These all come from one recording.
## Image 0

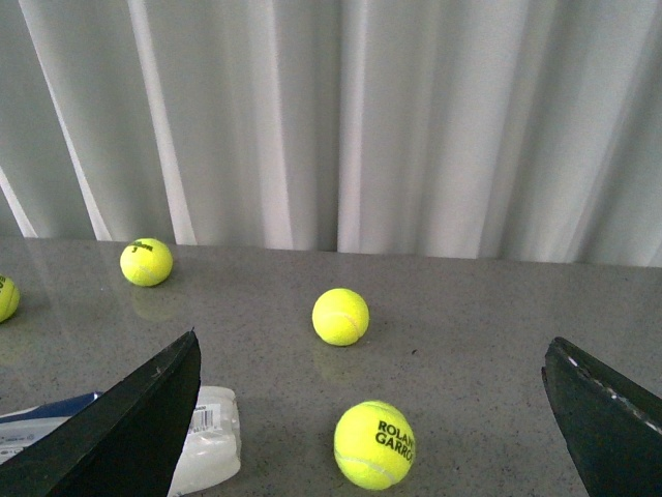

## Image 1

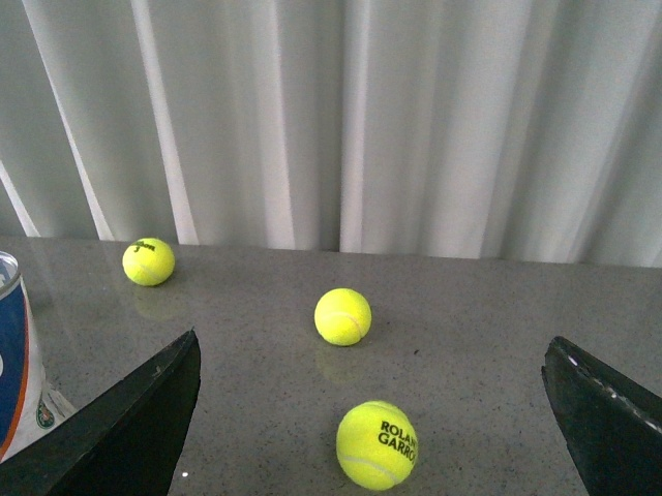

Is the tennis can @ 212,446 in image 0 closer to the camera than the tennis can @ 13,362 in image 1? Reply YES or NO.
NO
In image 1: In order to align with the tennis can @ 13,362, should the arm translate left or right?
left
